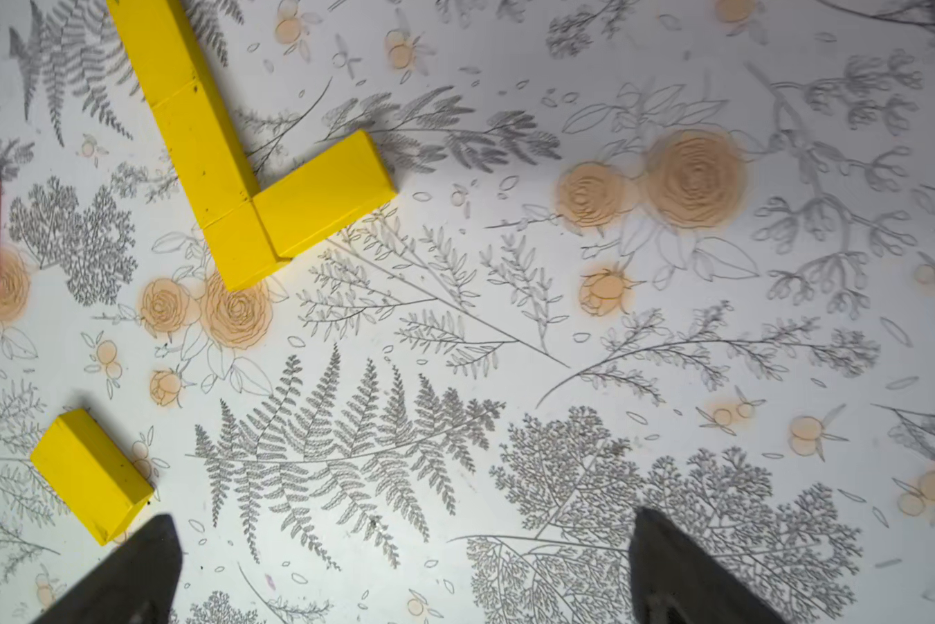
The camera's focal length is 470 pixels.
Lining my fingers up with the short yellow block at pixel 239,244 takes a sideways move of 7.8 cm left.
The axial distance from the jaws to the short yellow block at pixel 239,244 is 13.9 cm.
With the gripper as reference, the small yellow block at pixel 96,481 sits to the left.
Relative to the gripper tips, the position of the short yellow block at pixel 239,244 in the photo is higher.
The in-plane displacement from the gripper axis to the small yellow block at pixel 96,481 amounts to 15.8 cm left and 10.9 cm down.
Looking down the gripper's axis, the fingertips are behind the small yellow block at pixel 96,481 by 10.6 cm.
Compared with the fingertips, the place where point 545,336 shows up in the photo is higher.
